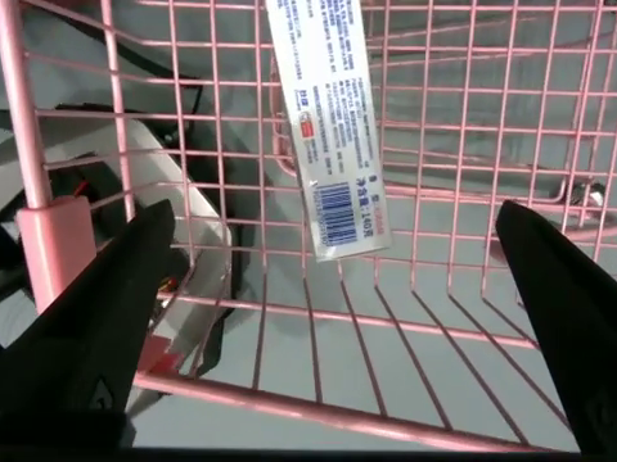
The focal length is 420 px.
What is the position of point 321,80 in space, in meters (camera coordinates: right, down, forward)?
(0.006, -0.069, 0.191)

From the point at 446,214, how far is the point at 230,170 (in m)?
0.451

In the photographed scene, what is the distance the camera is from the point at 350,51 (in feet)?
0.621

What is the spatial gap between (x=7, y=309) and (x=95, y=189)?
38.4 centimetres

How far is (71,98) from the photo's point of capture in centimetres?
79.9

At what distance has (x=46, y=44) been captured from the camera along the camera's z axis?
0.831 metres

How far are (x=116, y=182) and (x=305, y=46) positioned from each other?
1.920 feet

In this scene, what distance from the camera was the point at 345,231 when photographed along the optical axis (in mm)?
213

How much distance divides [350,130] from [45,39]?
0.905 meters

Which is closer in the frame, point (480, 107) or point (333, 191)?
point (333, 191)

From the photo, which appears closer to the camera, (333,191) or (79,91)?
(333,191)

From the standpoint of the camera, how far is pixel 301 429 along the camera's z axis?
3.373 feet

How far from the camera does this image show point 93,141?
2.145 ft

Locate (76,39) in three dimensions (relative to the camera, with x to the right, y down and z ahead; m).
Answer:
(-0.460, -0.381, 0.814)

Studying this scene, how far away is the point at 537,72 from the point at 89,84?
84.1 centimetres

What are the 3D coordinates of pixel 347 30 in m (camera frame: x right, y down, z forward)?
(0.017, -0.090, 0.187)

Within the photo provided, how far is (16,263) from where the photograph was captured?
0.762 metres

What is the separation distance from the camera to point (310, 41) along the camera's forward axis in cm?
18.7

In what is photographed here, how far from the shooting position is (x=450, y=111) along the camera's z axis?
80.4 cm

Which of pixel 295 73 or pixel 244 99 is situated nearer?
pixel 295 73

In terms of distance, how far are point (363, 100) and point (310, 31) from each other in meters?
0.039
